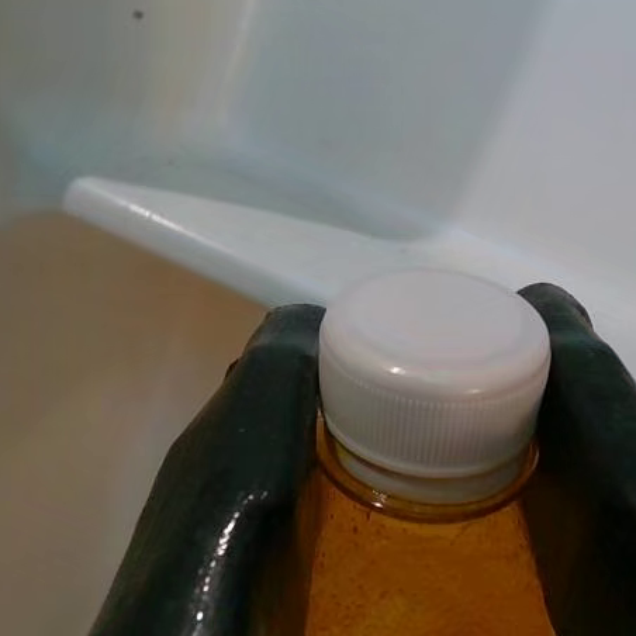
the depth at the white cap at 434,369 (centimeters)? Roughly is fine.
~6 centimeters
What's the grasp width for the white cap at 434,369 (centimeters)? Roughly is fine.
~3 centimeters
